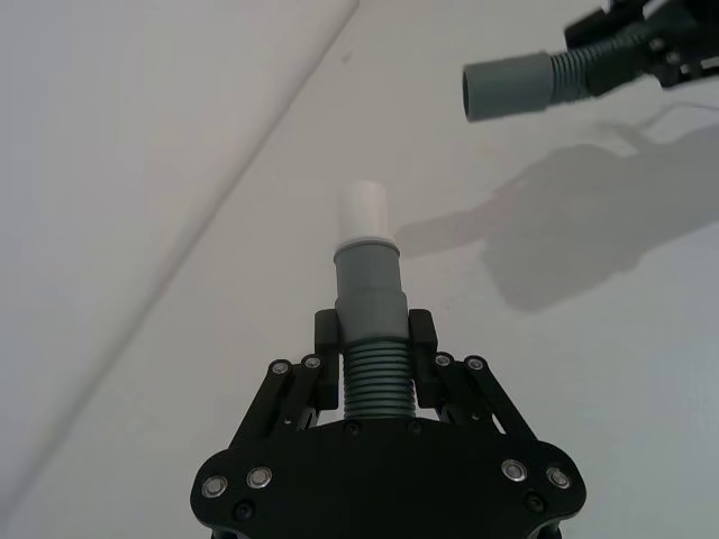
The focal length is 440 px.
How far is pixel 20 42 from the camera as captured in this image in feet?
0.705

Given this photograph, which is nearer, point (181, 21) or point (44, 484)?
point (44, 484)

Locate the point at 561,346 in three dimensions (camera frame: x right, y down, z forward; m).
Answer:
(0.085, 0.032, 0.185)

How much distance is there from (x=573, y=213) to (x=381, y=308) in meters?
0.150

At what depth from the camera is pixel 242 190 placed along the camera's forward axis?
0.869 ft

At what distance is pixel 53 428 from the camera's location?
181mm

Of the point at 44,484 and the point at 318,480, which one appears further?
the point at 44,484

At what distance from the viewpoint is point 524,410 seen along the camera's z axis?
0.170 meters

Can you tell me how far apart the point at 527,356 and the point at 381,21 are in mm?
336

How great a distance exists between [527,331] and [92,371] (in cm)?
19.3

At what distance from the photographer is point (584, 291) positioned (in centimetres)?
20.1

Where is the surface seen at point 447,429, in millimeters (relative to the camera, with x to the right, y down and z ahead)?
(19, 34, 95)

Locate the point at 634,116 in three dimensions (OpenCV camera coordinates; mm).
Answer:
(176, -99, 279)

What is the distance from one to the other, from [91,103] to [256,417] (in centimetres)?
23.8

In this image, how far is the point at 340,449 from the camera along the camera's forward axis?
3.53 inches

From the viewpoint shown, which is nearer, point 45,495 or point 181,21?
point 45,495

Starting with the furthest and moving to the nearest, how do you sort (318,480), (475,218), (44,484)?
1. (475,218)
2. (44,484)
3. (318,480)

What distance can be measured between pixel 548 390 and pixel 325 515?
12.8 centimetres

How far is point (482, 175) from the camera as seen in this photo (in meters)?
0.255

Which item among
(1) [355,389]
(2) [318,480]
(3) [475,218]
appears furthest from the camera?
(3) [475,218]

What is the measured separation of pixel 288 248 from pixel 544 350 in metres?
0.132

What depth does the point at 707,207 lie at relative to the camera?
227mm

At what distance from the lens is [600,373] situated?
176 mm
